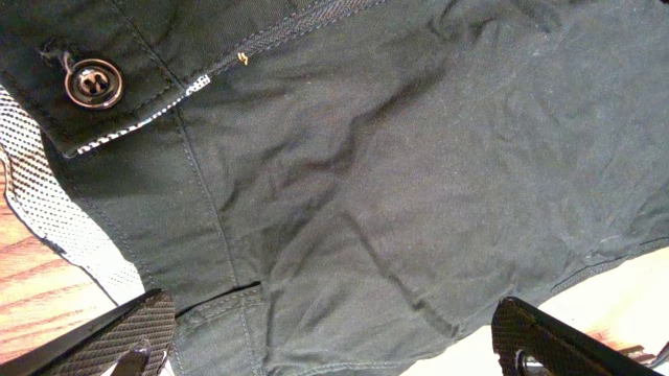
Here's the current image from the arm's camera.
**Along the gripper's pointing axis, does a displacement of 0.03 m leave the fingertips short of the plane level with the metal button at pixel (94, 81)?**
yes

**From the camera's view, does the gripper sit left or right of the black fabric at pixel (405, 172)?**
left

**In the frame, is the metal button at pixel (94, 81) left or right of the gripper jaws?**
left

